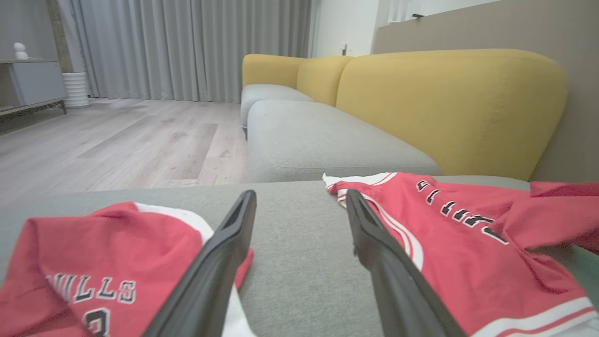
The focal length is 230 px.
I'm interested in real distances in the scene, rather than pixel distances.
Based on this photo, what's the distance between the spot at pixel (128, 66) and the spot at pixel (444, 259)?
387.6 centimeters.
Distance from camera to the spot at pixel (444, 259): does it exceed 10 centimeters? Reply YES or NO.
YES.
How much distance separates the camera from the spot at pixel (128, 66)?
287.8 centimeters.
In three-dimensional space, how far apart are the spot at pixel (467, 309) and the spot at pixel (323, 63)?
194.2 centimeters.
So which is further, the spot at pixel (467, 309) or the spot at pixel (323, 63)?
The spot at pixel (323, 63).
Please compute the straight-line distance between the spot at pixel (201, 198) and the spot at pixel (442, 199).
33.9 centimeters.
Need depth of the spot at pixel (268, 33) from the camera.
311.5 centimeters.
